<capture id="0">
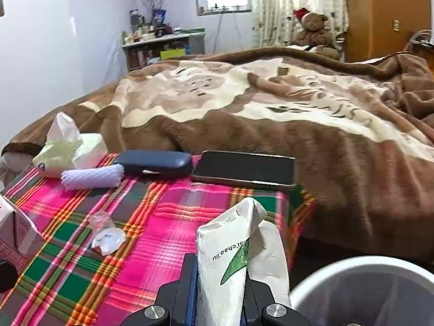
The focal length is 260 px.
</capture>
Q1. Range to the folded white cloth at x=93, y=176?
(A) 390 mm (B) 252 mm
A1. (A)

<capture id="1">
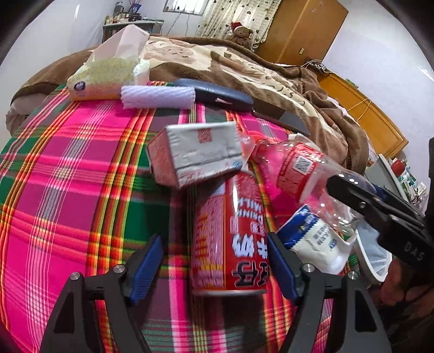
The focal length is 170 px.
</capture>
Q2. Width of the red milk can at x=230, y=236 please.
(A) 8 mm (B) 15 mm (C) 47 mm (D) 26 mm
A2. (C)

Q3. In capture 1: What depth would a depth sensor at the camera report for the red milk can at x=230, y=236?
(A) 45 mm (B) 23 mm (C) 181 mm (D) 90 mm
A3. (D)

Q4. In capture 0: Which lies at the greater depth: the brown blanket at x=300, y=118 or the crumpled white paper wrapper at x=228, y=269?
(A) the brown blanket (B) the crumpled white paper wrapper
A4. (A)

